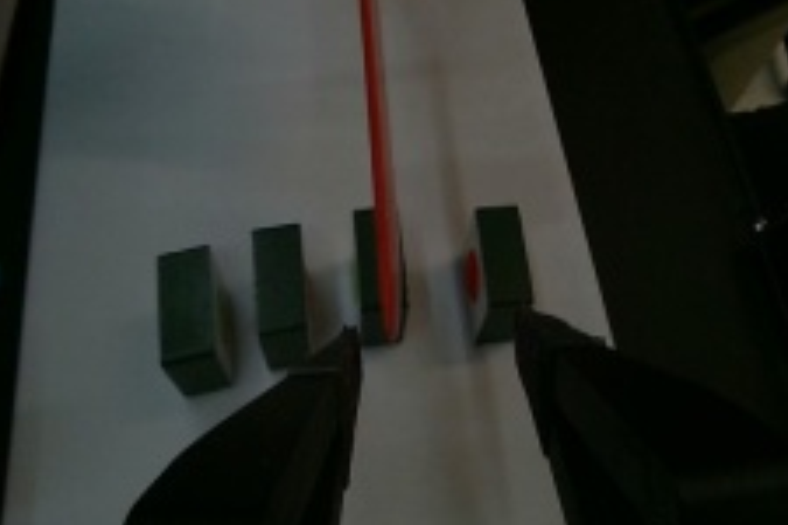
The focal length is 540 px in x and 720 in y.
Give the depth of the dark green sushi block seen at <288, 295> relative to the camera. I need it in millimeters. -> Around 205 mm.
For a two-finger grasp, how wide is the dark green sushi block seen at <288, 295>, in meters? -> About 0.017 m across.
